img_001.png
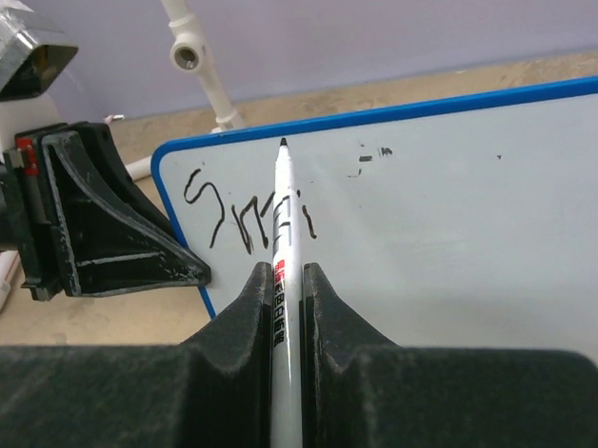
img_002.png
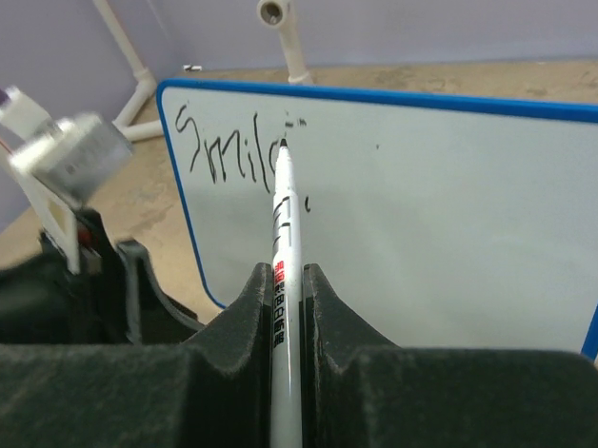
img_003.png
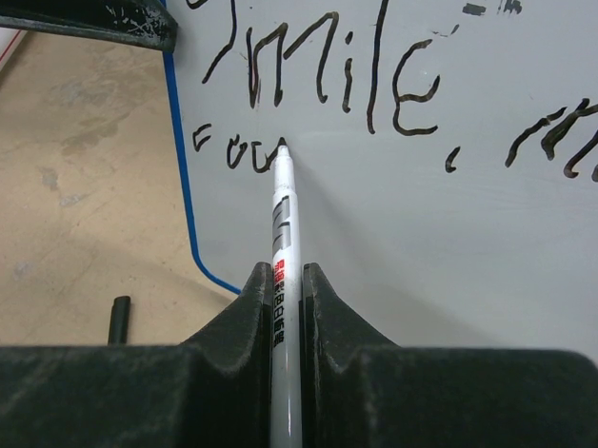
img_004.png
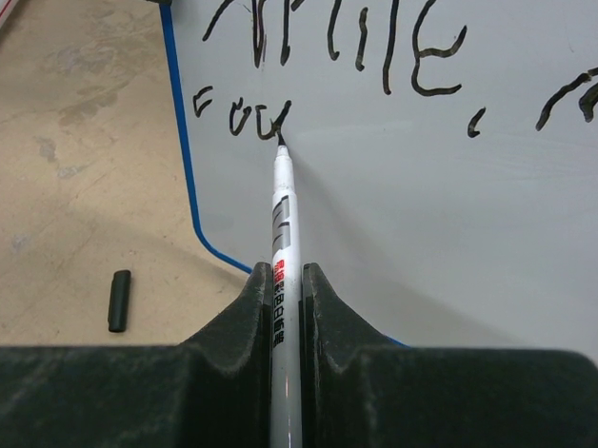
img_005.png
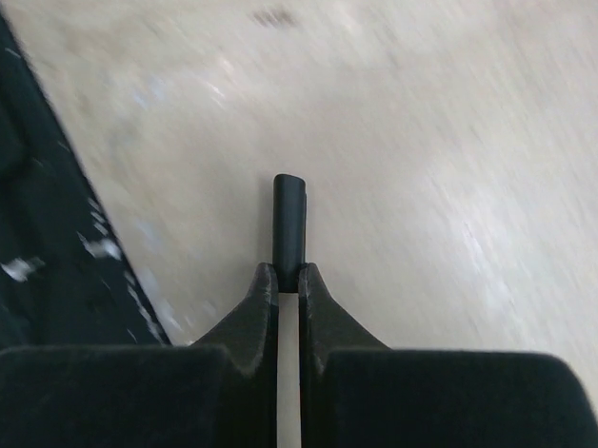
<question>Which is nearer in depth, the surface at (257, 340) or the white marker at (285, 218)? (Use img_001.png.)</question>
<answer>the surface at (257, 340)</answer>
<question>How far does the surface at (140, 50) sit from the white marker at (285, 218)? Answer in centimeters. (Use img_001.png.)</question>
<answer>roughly 70.8 centimeters</answer>
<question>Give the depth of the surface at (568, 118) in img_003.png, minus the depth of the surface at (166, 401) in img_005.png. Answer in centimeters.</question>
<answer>9.5 centimeters</answer>
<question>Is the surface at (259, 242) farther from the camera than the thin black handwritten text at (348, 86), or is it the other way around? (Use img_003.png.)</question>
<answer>the surface at (259, 242)</answer>
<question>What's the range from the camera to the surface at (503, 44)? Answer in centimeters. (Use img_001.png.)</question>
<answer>roughly 55.0 centimeters</answer>
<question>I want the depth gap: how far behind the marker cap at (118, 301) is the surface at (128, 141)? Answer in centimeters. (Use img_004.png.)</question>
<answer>roughly 8.2 centimeters</answer>
